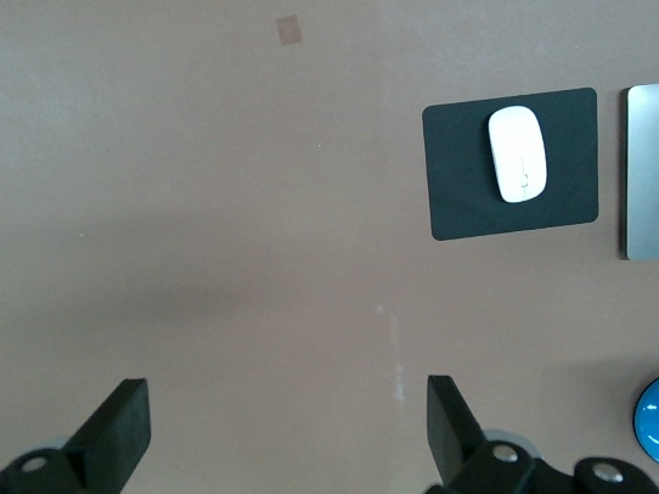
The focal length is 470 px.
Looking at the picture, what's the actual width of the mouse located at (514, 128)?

Probably around 2.3 in.

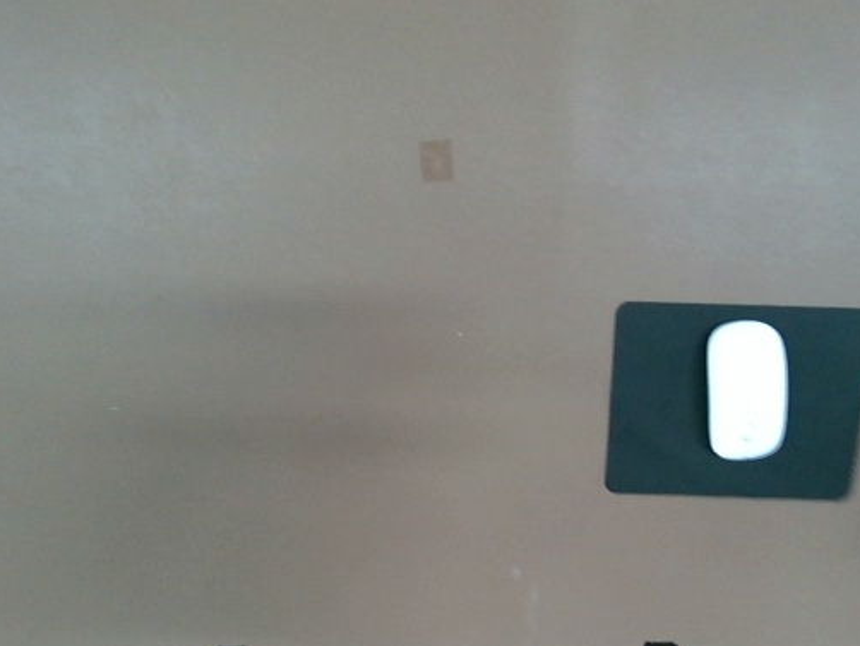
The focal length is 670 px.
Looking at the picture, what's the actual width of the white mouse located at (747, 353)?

Probably around 2.4 in.

